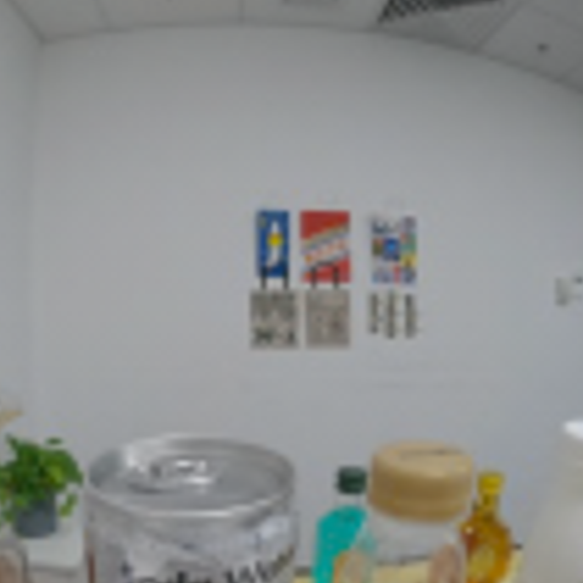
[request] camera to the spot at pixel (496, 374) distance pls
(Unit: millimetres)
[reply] It's roughly 2104 mm from the lens.
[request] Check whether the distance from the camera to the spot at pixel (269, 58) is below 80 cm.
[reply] No.
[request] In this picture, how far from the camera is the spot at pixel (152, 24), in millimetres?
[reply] Approximately 1928 mm.
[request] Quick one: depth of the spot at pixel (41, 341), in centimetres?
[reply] Around 184.0 cm.
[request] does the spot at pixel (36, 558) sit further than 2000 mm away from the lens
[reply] No.
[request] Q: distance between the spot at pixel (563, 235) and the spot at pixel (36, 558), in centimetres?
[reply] My estimate is 260.7 cm.
